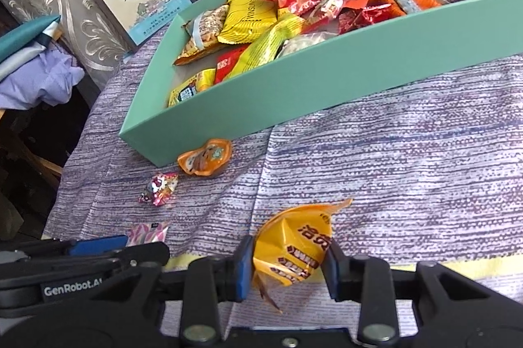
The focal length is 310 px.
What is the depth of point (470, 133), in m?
0.168
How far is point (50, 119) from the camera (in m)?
0.913
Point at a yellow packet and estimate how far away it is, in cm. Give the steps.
Location: (292, 255)
Edge pixels: (297, 206), (308, 277)
Span in the image = √((308 − 297)² + (277 − 206)²) = 72 px
Real span ≈ 3.1 cm
Distance = focal length × real span ÷ span in the image = 310 × 3.1 ÷ 72 = 13.3 cm
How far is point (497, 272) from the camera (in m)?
0.121
